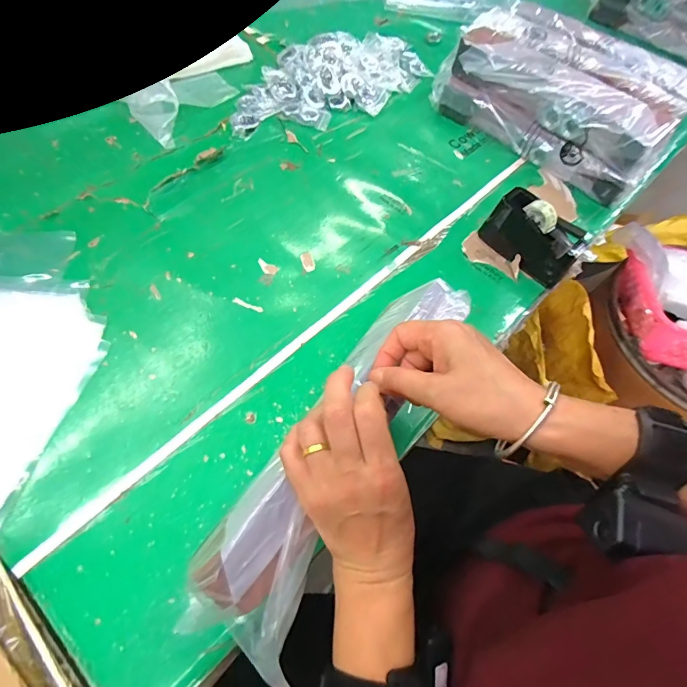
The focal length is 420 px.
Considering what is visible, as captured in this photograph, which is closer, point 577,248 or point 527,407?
point 527,407

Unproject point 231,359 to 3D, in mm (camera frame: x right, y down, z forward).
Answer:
(-114, 17, 432)

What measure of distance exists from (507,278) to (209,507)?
0.412 m

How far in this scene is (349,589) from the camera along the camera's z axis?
301mm

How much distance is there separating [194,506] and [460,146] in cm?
57.9

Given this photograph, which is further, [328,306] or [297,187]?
[297,187]

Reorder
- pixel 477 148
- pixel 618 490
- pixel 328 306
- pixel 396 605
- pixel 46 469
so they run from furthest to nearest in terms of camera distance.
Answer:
pixel 477 148 → pixel 328 306 → pixel 46 469 → pixel 396 605 → pixel 618 490

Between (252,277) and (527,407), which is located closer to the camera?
(527,407)

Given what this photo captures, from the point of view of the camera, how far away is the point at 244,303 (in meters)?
0.462

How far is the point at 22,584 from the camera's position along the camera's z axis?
327 millimetres

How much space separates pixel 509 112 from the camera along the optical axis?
59.9cm

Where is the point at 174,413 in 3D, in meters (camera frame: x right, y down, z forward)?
(-0.160, 0.066, 0.401)

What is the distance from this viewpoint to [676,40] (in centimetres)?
79.3

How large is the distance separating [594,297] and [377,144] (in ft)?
1.782

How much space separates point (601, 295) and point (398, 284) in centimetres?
55.5

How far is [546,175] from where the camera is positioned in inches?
24.05

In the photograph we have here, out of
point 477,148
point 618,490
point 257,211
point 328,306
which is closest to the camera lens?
point 618,490

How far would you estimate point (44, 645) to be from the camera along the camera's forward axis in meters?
0.310

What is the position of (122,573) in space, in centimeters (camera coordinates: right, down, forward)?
(-17.6, 18.3, 33.7)

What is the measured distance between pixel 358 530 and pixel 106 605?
211 mm

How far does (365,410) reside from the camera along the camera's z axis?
0.903 ft

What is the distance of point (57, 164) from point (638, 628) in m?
0.693

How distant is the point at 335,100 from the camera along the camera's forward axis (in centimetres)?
62.7
